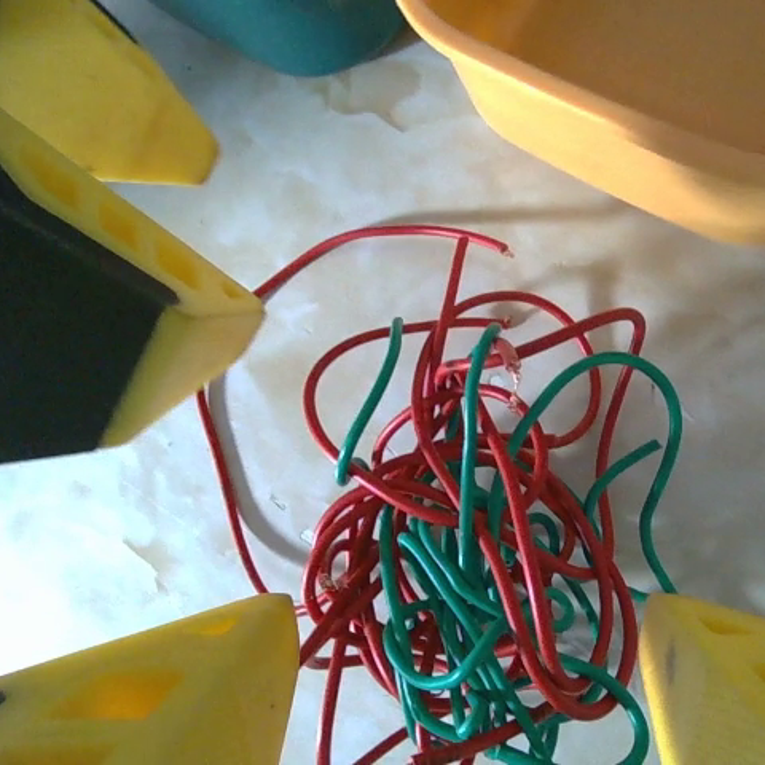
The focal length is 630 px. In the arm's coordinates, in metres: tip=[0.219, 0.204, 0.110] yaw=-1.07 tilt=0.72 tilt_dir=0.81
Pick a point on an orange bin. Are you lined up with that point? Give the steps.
Orange bin: at (673, 160)
Going straight down, the gripper lands at: (520, 599)
Gap right in the image ~ 0.038 m
Gap up in the image ~ 0.095 m
Image right, in the arm's axes = (cos(yaw), sin(yaw)) = (cos(-1.07), sin(-1.07)) = (0.480, -0.877)
Image up, in the arm's axes = (-sin(yaw), cos(yaw)) = (0.877, 0.480)
Move = gap right * image right + gap up * image up = 0.038 * (0.480, -0.877) + 0.095 * (0.877, 0.480) = (0.102, 0.012) m
Goal = tip + move = (0.219, 0.204) + (0.102, 0.012) = (0.321, 0.216) m
Length of the move = sqrt(0.102**2 + 0.012**2) = 0.103 m
Lined up (within 0.02 m)? 0.103 >= 0.02, so no
